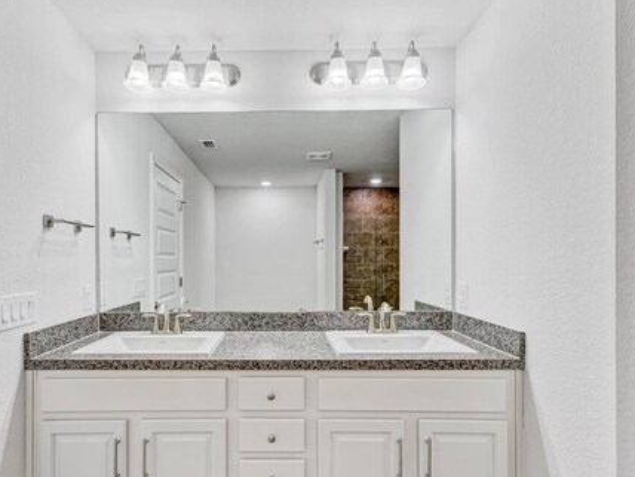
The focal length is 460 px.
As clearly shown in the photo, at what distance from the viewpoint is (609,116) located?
1.27 metres

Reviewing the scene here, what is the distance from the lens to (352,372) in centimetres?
163

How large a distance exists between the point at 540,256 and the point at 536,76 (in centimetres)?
58

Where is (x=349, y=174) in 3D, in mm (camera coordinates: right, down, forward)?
(145, -302, 2256)

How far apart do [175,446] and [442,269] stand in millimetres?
1382

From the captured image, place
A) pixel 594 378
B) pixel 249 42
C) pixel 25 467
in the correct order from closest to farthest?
pixel 594 378, pixel 25 467, pixel 249 42

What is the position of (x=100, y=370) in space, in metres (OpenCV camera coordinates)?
(-0.77, 0.47, 1.56)

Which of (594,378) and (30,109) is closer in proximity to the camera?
(594,378)

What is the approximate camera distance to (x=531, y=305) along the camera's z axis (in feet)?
5.23

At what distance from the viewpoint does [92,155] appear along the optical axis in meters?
2.09

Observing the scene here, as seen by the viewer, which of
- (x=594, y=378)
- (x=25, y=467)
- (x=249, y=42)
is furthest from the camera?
(x=249, y=42)

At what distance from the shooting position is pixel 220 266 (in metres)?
2.20

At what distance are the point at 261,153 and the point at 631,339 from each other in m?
1.60

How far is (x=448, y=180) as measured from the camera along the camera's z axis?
2.20 meters

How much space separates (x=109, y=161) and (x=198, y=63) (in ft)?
2.02

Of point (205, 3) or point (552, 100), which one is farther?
point (205, 3)

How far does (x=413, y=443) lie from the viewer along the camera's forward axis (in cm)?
163

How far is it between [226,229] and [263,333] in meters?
0.53

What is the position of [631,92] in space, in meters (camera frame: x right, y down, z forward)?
(0.77, -0.36, 1.24)

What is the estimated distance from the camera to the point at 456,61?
2221 millimetres

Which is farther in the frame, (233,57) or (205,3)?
(233,57)

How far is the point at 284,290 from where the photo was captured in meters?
2.22

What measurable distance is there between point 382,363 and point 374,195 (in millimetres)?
894
